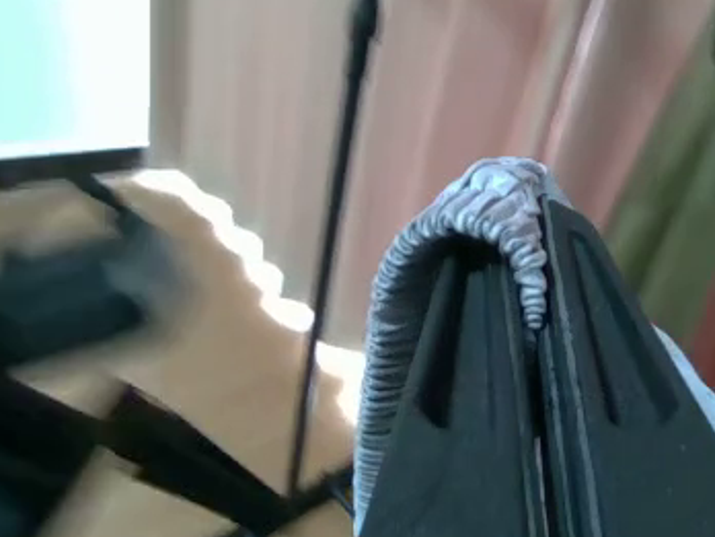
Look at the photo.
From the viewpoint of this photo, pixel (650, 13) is 67.1 centimetres away.
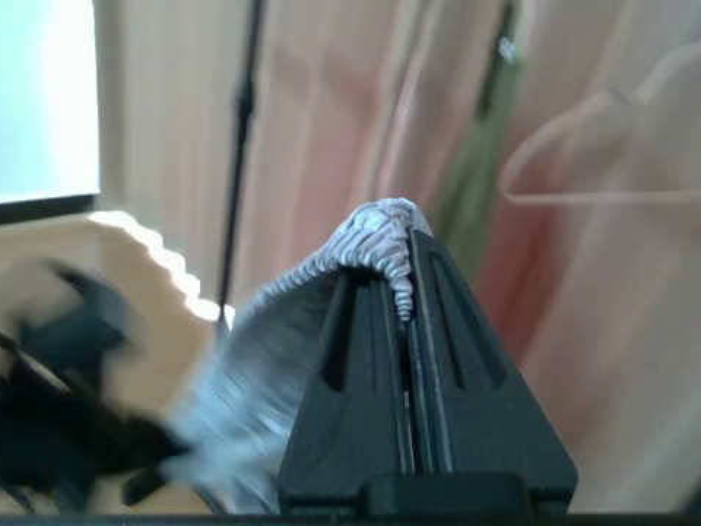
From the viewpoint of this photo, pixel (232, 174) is 109.0 centimetres away.
